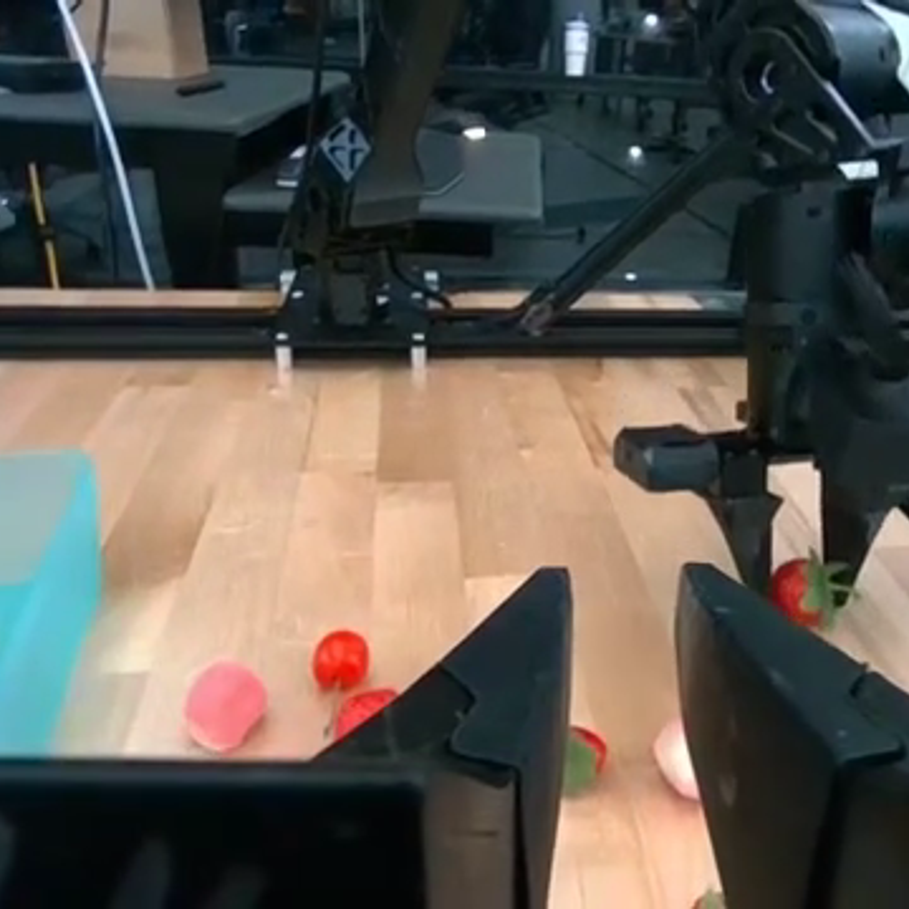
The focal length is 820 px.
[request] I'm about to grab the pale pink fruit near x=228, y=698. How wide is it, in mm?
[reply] 29 mm or so.
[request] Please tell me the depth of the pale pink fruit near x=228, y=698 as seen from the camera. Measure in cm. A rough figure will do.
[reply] 32 cm.
